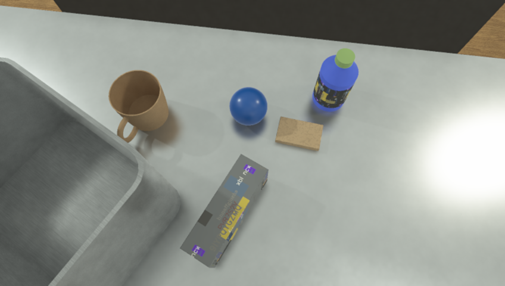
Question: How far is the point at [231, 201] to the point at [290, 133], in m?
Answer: 0.183

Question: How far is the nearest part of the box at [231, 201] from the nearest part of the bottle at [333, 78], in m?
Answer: 0.180

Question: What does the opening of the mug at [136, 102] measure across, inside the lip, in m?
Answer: 0.087

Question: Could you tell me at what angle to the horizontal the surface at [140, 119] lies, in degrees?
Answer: 87

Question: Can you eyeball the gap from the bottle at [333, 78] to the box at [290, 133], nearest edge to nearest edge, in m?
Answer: 0.036

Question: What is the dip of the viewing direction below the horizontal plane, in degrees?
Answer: 69

